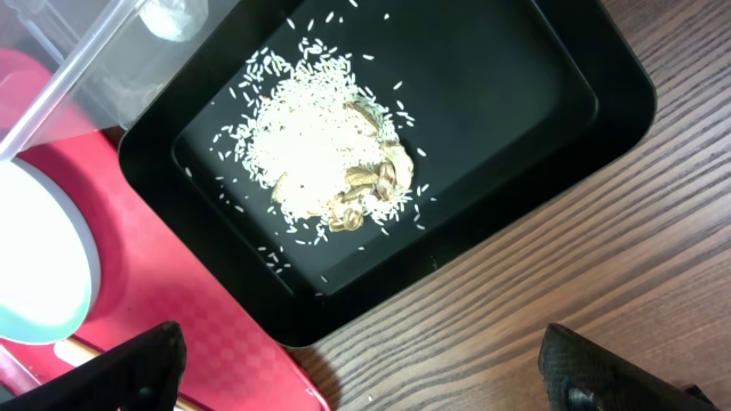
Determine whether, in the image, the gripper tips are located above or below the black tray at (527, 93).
below
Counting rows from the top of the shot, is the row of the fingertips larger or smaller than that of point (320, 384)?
smaller
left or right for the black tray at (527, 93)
right
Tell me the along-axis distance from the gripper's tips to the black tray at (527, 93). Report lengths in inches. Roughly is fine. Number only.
6
